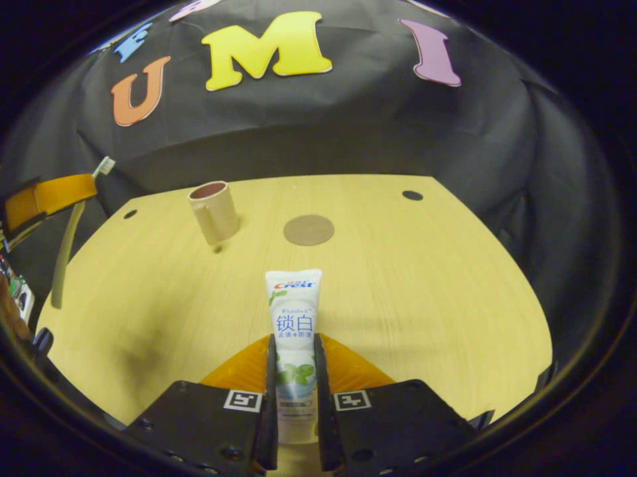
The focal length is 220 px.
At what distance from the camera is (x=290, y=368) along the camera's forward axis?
0.108 m

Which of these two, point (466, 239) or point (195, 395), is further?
point (466, 239)

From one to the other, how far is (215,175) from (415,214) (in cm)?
60.0

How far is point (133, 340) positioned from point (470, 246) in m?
0.623

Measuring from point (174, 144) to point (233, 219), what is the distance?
443mm

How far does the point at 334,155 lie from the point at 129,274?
62.6 centimetres

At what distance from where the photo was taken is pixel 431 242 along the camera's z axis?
1.233ft

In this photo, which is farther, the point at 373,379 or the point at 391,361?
the point at 391,361

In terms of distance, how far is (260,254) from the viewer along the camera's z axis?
0.361 meters

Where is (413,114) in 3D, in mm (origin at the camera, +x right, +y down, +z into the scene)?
(282, -409, 489)

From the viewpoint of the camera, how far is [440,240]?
379 mm

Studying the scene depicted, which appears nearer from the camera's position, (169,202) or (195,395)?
(195,395)

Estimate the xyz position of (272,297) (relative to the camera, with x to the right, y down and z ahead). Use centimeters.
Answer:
(-3.3, 4.9, 15.3)

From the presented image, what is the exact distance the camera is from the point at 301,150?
0.590 m

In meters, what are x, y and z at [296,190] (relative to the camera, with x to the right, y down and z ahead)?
(-0.056, -0.146, 0.567)

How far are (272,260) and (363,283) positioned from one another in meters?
0.150

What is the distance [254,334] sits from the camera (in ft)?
0.770

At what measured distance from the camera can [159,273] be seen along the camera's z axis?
320 millimetres

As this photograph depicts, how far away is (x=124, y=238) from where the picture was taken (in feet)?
1.357

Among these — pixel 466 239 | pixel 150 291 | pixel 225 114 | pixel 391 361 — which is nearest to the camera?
pixel 391 361

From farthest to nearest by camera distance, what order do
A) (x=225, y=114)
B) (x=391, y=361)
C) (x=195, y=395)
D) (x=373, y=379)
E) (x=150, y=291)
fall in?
(x=225, y=114)
(x=150, y=291)
(x=391, y=361)
(x=373, y=379)
(x=195, y=395)

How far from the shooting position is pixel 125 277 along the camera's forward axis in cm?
30.5

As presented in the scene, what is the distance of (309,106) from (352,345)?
608 mm
